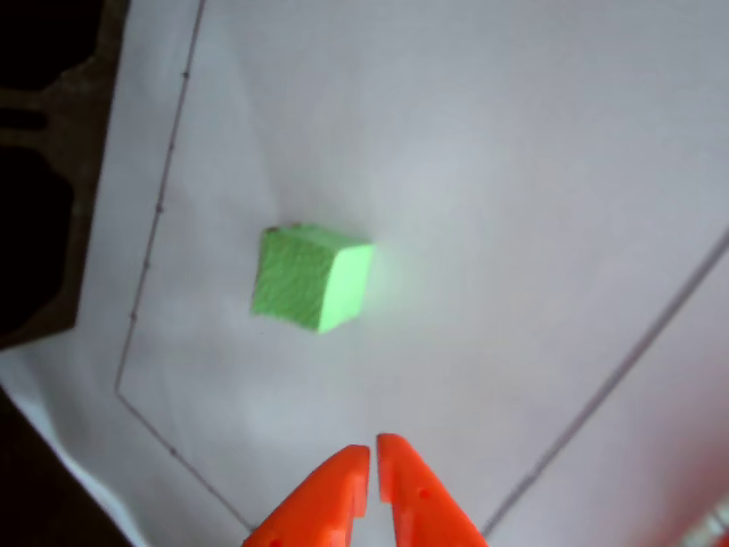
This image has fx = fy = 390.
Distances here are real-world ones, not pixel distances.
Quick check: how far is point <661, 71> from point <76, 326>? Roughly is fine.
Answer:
31 centimeters
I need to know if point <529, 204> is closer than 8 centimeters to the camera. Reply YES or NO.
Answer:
NO
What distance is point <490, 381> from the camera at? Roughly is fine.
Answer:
15 centimeters
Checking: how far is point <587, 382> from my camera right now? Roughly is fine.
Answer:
13 centimeters
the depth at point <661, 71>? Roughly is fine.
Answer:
11 centimeters
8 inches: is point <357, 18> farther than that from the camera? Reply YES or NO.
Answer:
NO
